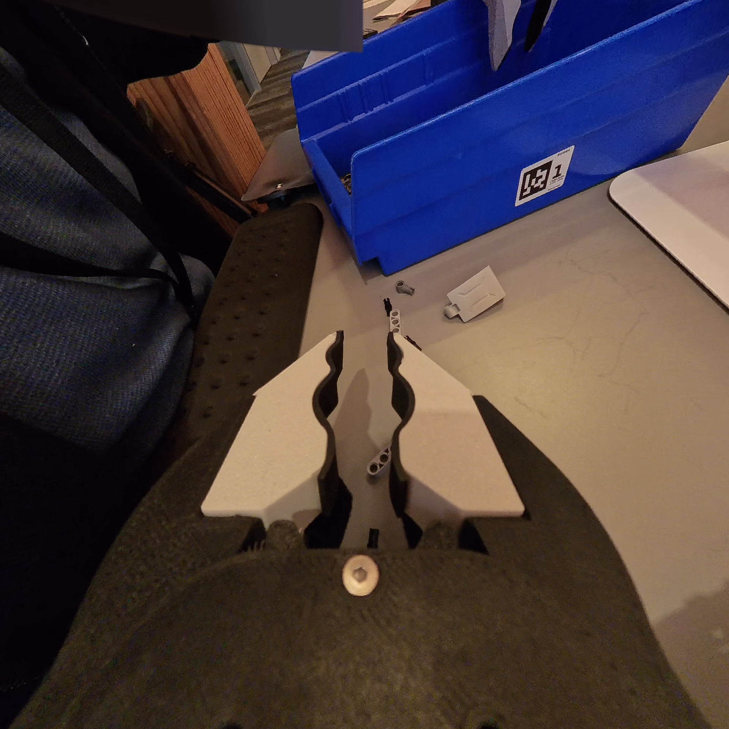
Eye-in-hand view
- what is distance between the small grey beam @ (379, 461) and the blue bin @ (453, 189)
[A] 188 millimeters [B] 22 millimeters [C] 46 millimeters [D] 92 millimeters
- A
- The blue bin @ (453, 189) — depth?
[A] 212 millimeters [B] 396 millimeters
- A
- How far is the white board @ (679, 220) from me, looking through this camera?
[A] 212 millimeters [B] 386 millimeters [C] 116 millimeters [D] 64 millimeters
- A
